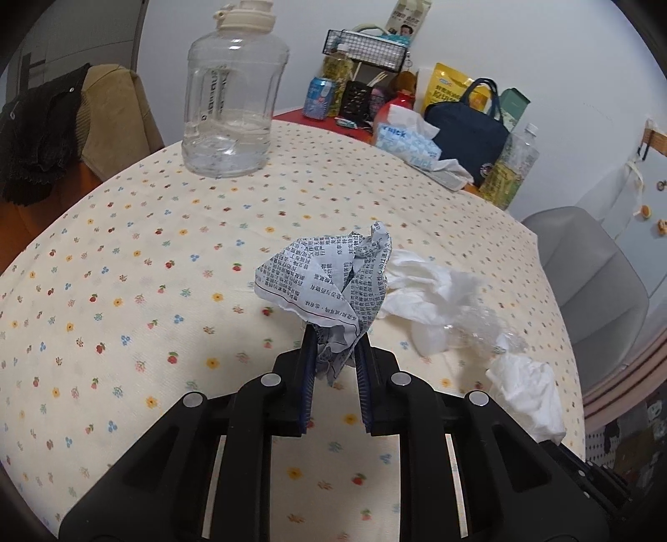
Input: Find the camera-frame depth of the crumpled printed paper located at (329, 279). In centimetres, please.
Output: 10.6 cm
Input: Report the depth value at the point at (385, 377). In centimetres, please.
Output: 8.3 cm
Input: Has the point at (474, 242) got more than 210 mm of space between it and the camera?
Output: yes
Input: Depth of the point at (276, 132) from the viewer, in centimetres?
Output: 43.9 cm
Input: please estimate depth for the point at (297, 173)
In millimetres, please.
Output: 331 mm
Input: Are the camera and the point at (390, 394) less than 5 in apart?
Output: yes
